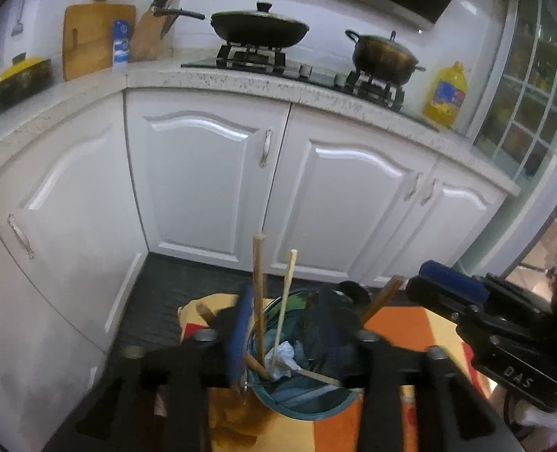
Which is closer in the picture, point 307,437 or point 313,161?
point 307,437

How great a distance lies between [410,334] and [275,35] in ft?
2.747

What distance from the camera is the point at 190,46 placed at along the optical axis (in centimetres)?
81.8

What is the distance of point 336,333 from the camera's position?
3.11 inches

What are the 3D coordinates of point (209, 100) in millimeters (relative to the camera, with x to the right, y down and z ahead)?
(-168, -303, 507)

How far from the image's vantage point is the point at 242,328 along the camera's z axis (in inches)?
3.37

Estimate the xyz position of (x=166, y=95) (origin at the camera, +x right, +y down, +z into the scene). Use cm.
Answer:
(-28.0, -32.9, 49.0)

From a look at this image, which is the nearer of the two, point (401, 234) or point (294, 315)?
point (294, 315)

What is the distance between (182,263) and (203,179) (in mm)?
451

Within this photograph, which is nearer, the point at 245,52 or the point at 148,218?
the point at 245,52

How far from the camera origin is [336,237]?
31.50 inches

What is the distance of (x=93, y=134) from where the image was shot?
0.406 m

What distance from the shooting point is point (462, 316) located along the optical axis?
97mm

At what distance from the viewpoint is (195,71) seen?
451mm

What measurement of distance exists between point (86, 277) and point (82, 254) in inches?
2.74

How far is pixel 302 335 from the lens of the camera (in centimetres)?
24.0

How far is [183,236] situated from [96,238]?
35.2 cm
